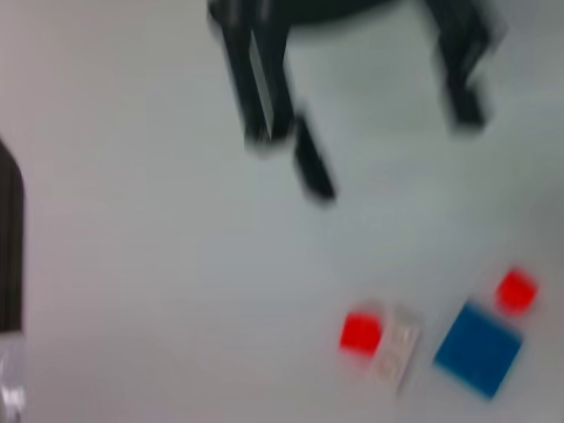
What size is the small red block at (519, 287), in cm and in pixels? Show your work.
True span ≈ 2.2 cm
Edge pixels: (504, 311), (528, 274)
Span in the image = sqrt((528 - 504)^2 + (311 - 274)^2) = 44 px
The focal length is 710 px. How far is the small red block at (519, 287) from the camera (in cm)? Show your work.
Distance = focal length * true span / span in the image = 710 * 2.2 / 44 = 35.5 cm
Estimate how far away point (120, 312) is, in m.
0.346
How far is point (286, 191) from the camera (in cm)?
36.4
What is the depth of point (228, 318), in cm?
34.4
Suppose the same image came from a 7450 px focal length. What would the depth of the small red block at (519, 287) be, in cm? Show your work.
Distance = focal length * true span / span in the image = 7450 * 2.2 / 44 = 372.5 cm
